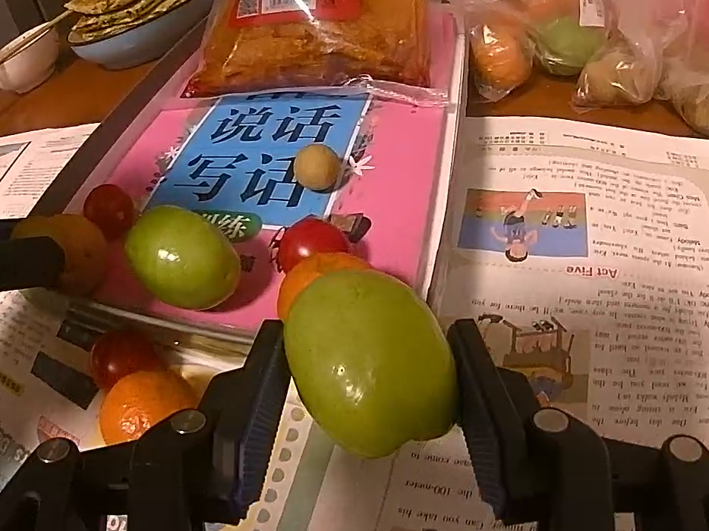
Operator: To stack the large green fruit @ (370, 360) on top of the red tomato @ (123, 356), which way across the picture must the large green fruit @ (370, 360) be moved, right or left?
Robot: Left
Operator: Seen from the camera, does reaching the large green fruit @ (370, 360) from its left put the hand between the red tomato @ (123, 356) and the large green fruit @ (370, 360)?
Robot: Yes
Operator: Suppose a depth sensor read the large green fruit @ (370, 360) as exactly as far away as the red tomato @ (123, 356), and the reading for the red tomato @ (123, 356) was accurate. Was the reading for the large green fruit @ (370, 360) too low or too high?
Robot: Too high
